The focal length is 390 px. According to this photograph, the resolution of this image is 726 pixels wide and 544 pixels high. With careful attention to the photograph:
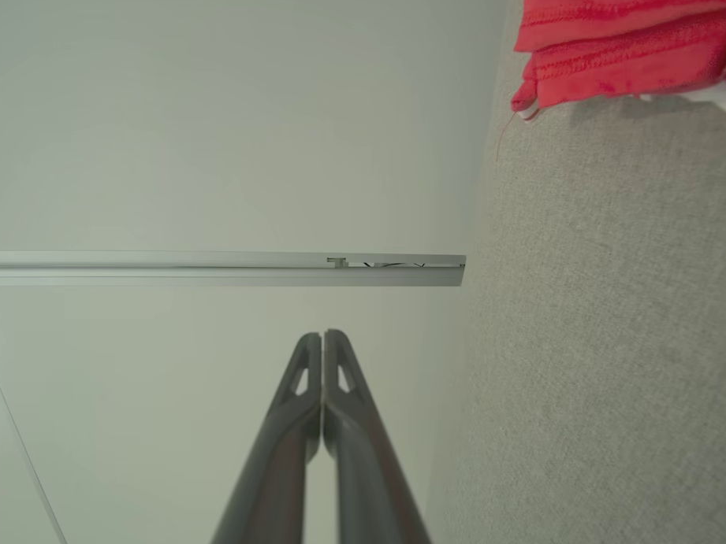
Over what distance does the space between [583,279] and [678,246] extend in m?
0.055

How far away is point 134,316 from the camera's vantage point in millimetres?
667

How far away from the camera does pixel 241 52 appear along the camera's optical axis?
593 millimetres

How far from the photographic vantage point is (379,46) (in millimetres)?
622

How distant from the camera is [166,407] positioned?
0.744m

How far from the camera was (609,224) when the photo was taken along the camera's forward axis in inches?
7.95

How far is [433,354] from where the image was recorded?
80.6 cm

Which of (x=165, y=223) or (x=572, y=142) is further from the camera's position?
(x=165, y=223)

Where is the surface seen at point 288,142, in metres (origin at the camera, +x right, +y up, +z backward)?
(-0.124, 0.213, -0.649)

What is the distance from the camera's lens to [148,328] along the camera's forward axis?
2.229 ft

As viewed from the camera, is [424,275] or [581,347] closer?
[581,347]

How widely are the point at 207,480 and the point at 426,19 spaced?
1.000 metres

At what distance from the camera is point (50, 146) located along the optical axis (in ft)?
1.849

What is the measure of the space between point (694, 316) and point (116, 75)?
68.4 centimetres

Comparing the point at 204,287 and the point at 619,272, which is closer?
the point at 619,272

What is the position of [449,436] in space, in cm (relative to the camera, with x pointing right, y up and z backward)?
(9.0, -17.1, -40.2)

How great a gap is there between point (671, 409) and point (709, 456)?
0.021 meters

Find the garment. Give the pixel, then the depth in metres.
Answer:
(632, 46), 0.152 metres
